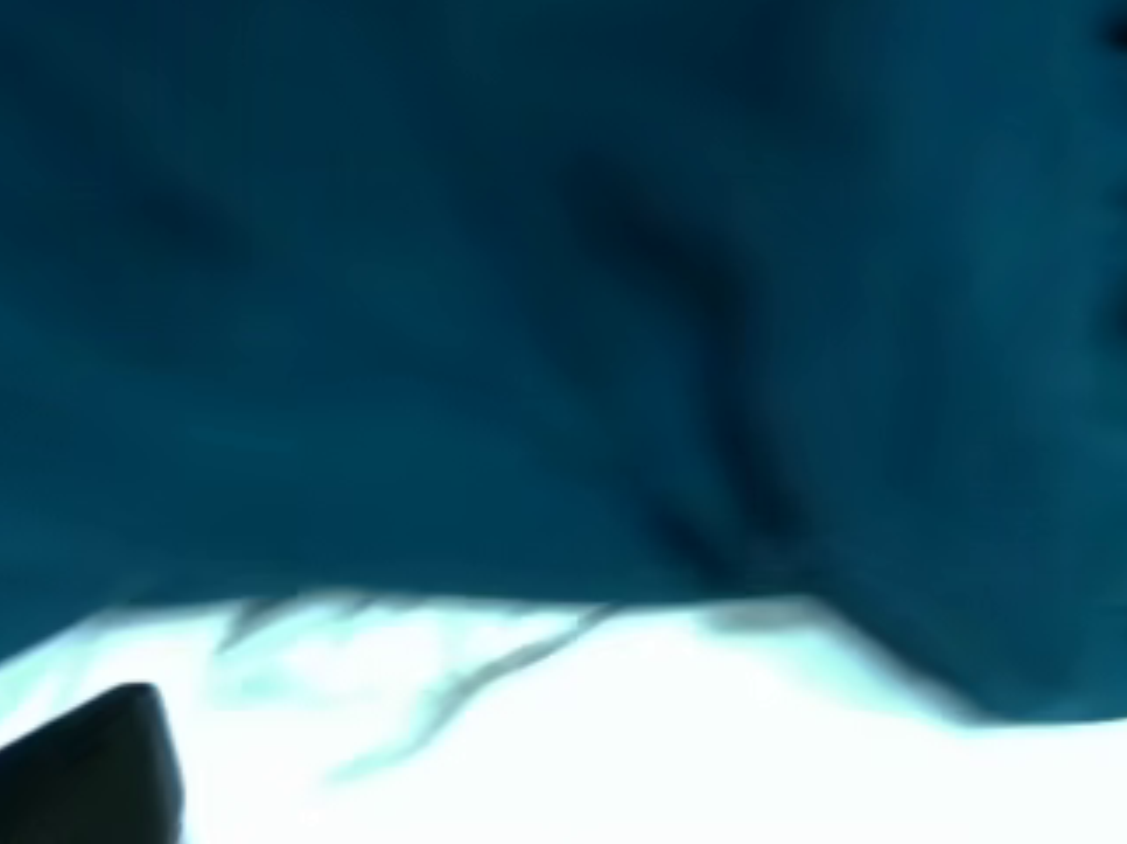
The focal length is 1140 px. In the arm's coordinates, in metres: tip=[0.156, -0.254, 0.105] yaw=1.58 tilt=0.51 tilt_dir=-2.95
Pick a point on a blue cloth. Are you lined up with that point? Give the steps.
Blue cloth: at (600, 152)
Spot straight below the gripper: (785, 600)
Offset right in the picture ≈ -0.031 m
Offset up in the picture ≈ 0.070 m
Picture right, in the arm's axes = (cos(yaw), sin(yaw)) = (cos(1.58), sin(1.58)) = (-0.009, 1.000)
Picture up, in the arm's axes = (-sin(yaw), cos(yaw)) = (-1.000, -0.009)
Move = offset right × picture right + offset up × picture up = -0.031 × (-0.009, 1.000) + 0.070 × (-1.000, -0.009) = (-0.070, -0.032) m
New position = tip + move = (0.156, -0.254) + (-0.070, -0.032) = (0.086, -0.286) m
Length of the move = √((-0.070)² + (-0.032)²) = 0.077 m
Lined up (within 0.02 m)? 0.077 ≥ 0.02, so no
